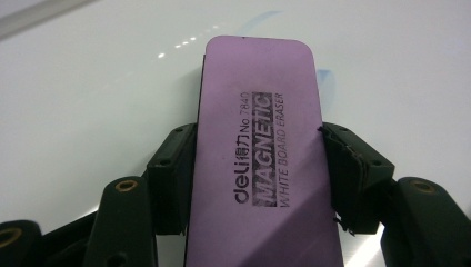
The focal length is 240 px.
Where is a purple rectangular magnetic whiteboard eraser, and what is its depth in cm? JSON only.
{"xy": [262, 225], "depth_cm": 7.5}
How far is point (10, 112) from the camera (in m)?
0.12
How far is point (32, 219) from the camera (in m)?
0.10
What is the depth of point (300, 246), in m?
0.07
